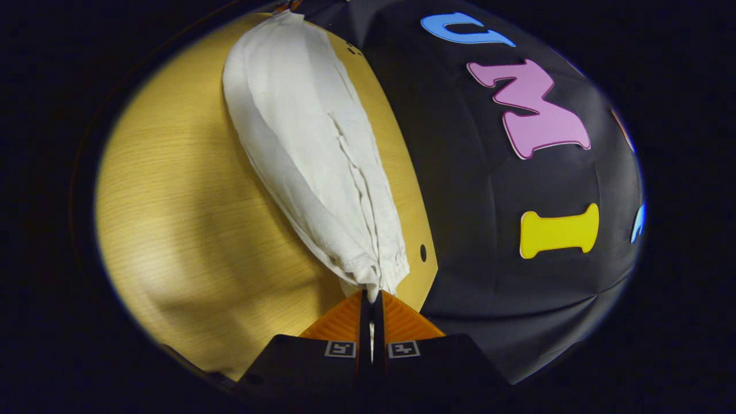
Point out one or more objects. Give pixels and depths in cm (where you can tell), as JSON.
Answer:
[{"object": "trousers", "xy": [305, 156]}, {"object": "bare counter", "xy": [183, 230]}, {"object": "black wall", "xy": [488, 230], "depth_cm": 50.4}]

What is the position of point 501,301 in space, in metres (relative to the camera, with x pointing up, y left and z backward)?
(-0.390, -0.505, -0.487)

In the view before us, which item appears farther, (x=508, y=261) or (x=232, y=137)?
(x=508, y=261)

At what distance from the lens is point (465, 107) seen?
0.419 metres

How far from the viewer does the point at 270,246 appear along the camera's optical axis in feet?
0.470

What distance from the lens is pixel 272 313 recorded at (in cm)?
12.4

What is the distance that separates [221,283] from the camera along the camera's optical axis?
0.316 ft

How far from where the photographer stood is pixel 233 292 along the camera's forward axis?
0.335 ft

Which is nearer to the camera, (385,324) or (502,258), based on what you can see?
(385,324)

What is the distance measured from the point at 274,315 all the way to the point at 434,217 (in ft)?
1.936

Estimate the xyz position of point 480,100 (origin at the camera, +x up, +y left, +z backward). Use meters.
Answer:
(0.375, -0.331, -0.375)

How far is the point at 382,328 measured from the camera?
0.085m

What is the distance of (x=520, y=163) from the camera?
14.72 inches

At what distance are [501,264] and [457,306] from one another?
0.848 feet

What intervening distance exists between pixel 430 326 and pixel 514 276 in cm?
63.7

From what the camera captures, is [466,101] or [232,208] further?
[466,101]

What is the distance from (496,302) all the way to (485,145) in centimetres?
63.5

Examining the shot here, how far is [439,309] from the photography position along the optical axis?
60.9 cm
